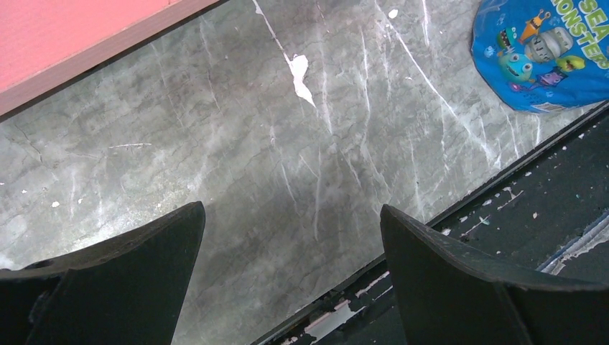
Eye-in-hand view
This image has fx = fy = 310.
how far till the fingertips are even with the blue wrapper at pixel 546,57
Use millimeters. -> about 91 millimeters
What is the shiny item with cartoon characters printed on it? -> A blue packet
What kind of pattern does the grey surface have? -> A marbled pattern with pale streaks
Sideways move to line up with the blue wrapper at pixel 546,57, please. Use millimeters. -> right 151 millimeters
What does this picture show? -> A scuffed grey marbled surface with a pinkish-red box-like object at the top left, a blue packet with cartoon characters at the top right, and two dark gripper fingers at the bottom.
